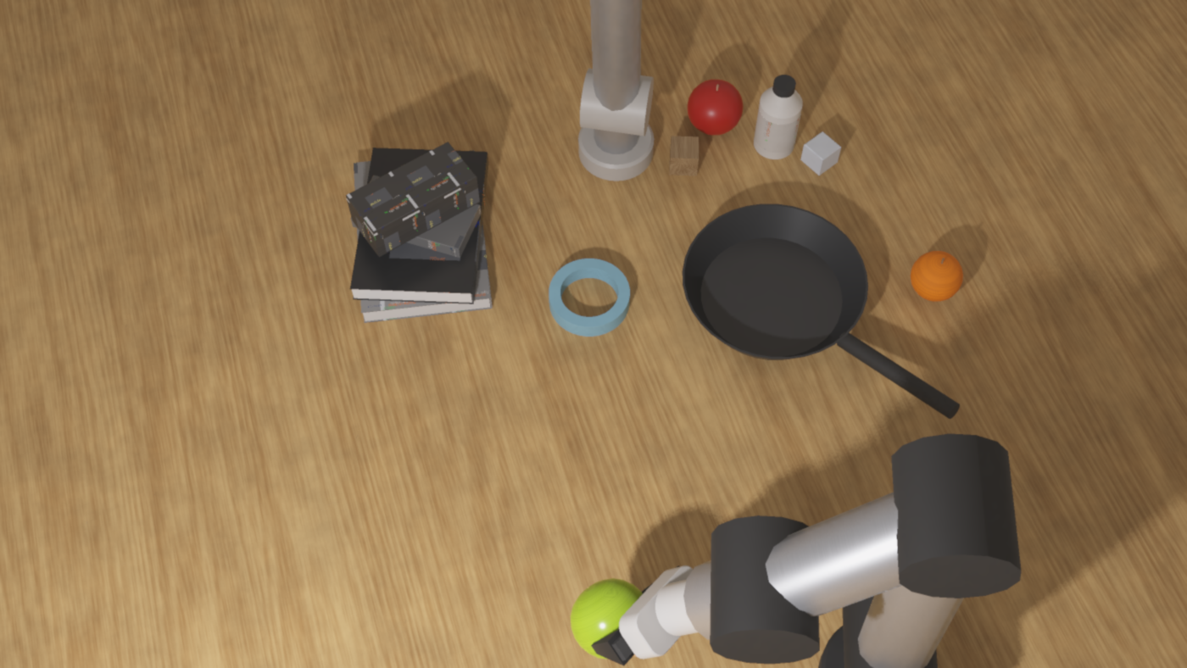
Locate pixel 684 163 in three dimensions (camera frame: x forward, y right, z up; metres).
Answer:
(1.874, 0.126, 0.235)

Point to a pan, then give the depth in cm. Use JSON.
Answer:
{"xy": [787, 290], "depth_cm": 179.5}

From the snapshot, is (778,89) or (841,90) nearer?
(778,89)

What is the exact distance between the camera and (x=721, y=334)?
1.76 metres

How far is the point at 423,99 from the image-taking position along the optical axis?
196.9 centimetres

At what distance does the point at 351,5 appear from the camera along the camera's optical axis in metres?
2.06

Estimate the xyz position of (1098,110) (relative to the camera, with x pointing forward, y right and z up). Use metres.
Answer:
(1.957, 0.727, 0.322)

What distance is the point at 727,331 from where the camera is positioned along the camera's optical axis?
1763 mm

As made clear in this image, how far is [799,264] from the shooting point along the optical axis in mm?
1817

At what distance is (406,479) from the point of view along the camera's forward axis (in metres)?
1.66

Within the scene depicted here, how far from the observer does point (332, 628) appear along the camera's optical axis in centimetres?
156.4

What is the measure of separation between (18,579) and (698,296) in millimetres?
899

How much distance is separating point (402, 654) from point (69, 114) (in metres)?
0.96

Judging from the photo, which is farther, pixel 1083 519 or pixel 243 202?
pixel 243 202

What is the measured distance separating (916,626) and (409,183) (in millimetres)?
847

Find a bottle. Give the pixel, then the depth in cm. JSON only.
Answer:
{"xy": [778, 119], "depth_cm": 183.8}

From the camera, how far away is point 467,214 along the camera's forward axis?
177.5 cm

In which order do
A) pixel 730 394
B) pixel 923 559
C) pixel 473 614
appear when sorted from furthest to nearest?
pixel 730 394 > pixel 473 614 > pixel 923 559

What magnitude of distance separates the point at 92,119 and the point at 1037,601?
1.43 m
